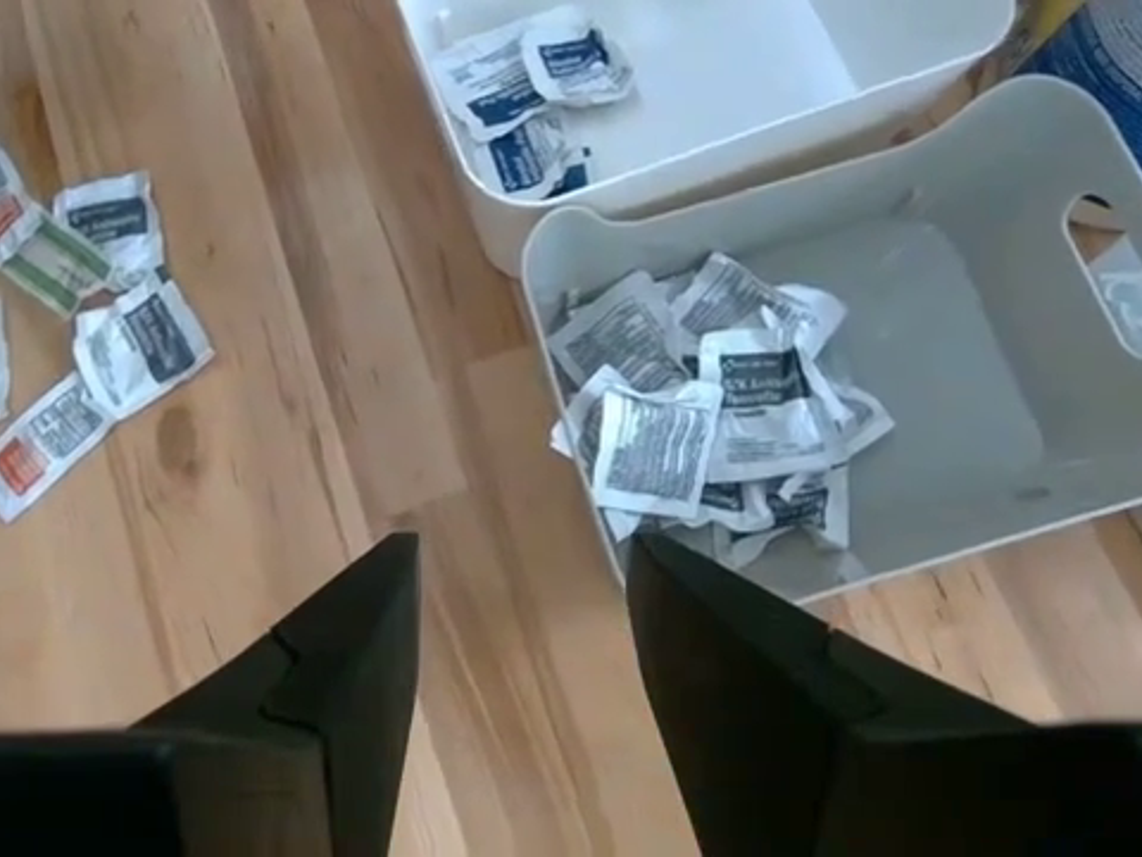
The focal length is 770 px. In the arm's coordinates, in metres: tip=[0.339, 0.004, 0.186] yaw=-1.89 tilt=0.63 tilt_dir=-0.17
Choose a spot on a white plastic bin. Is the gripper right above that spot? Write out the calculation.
White plastic bin: at (1019, 358)
Spot straight below the gripper: (543, 605)
Offset right in the picture ≈ 0.187 m
Offset up in the picture ≈ 0.091 m
Picture right, in the arm's axes = (cos(yaw), sin(yaw)) = (cos(-1.89), sin(-1.89)) = (-0.314, -0.949)
Picture up, in the arm's axes = (-sin(yaw), cos(yaw)) = (0.949, -0.314)
Move = offset right * picture right + offset up * picture up = 0.187 * (-0.314, -0.949) + 0.091 * (0.949, -0.314) = (0.028, -0.206) m
New position = tip + move = (0.339, 0.004) + (0.028, -0.206) = (0.367, -0.202) m
Distance to move = sqrt(0.028^2 + (-0.206)^2) = 0.208 m
Lined up (within 0.02 m)? 0.208 >= 0.02, so no
